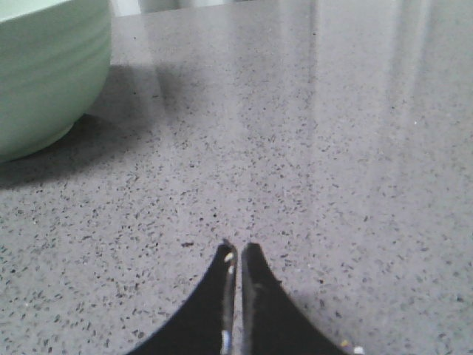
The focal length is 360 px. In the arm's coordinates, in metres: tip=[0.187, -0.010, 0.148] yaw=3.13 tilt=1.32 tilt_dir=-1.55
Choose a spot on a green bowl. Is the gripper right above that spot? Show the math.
Green bowl: pixel (55, 41)
Spot straight below the gripper: (255, 332)
Error right in the picture: about -0.094 m
Error up in the picture: about 0.129 m
Picture right, in the arm's axes = (cos(yaw), sin(yaw)) = (cos(3.13), sin(3.13)) = (-1.000, 0.012)
Picture up, in the arm's axes = (-sin(yaw), cos(yaw)) = (-0.012, -1.000)
Move = error right * picture right + error up * picture up = -0.094 * (-1.000, 0.012) + 0.129 * (-0.012, -1.000) = (0.092, -0.130) m
New position = tip + move = (0.187, -0.010) + (0.092, -0.130) = (0.279, -0.140) m
Length of the move = sqrt(0.092^2 + (-0.130)^2) = 0.159 m
Lined up (within 0.02 m)? 0.159 >= 0.02, so no
